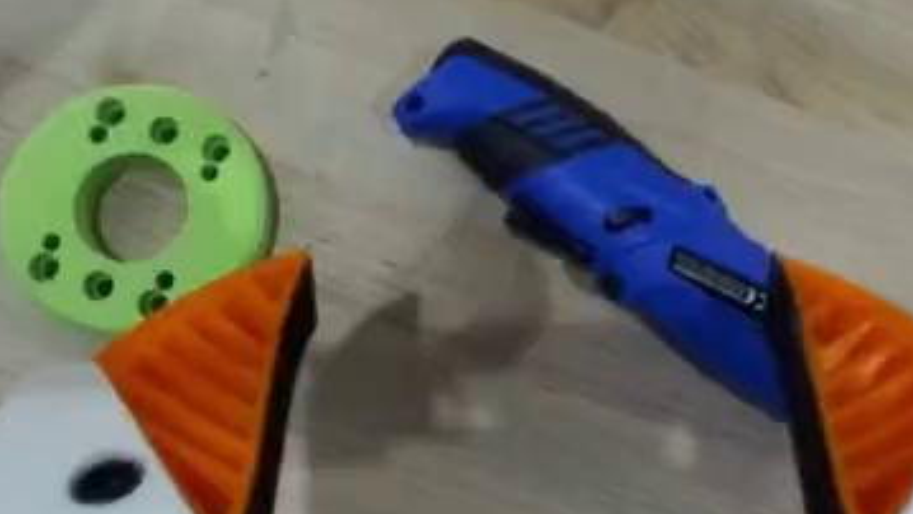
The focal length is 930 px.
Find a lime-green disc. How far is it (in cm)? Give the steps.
Pixel: (120, 125)
Endpoints: (5, 265), (245, 136)
Size in pixels = sqrt((245 - 5)^2 + (265 - 136)^2) = 272 px
True size ≈ 9.1 cm
Depth = focal length * true size / size in pixels = 930 * 9.1 / 272 = 31.1 cm
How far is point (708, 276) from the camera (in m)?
0.313
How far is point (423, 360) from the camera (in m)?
0.342
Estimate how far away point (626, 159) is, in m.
0.323
